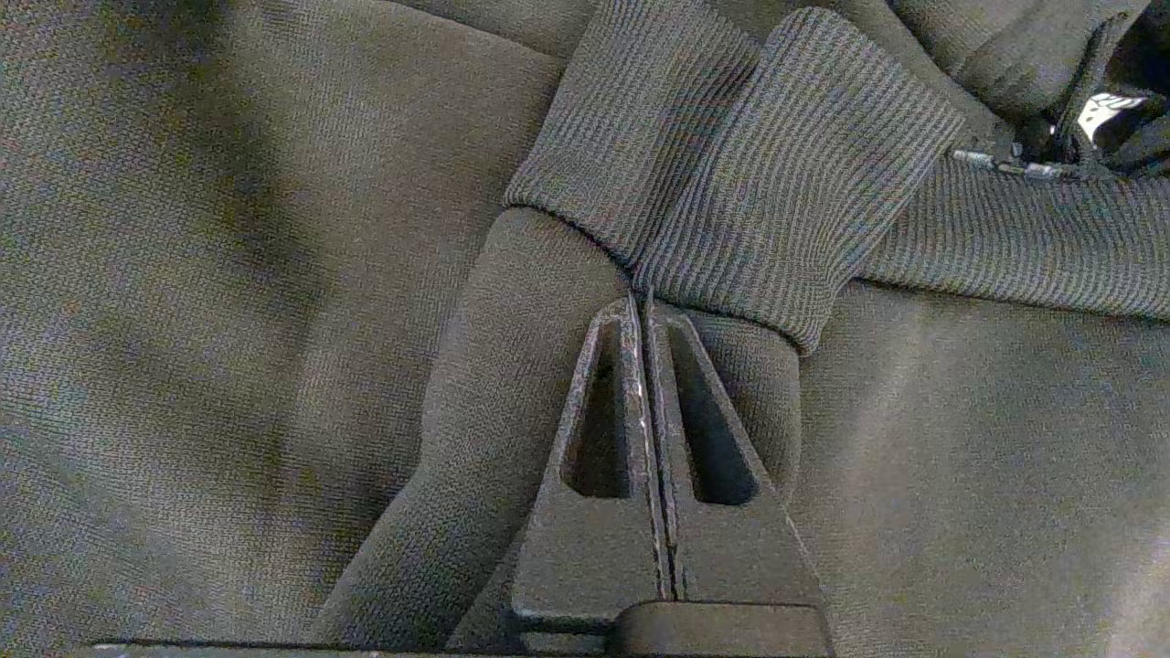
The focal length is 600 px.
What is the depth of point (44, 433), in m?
0.106
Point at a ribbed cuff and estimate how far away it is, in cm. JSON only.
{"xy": [730, 164], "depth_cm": 12.1}
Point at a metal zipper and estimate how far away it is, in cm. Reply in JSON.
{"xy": [1005, 164], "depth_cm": 15.9}
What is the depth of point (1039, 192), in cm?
15.2
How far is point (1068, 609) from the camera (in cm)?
14.1
